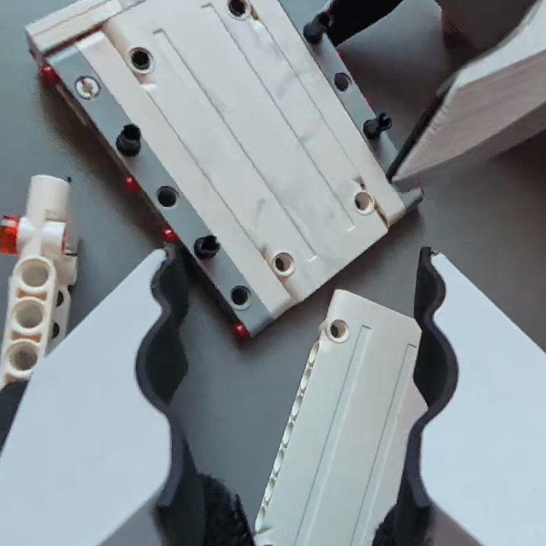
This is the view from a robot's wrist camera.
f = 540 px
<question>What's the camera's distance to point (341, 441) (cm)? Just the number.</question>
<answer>15.0</answer>
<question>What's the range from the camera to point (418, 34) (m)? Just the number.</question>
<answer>0.192</answer>
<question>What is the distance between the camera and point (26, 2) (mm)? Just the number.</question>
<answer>159</answer>
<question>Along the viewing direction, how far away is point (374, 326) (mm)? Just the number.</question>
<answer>160</answer>
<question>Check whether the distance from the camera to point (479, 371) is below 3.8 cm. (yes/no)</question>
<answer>no</answer>
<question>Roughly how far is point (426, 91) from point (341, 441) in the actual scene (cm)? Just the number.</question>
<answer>12.2</answer>
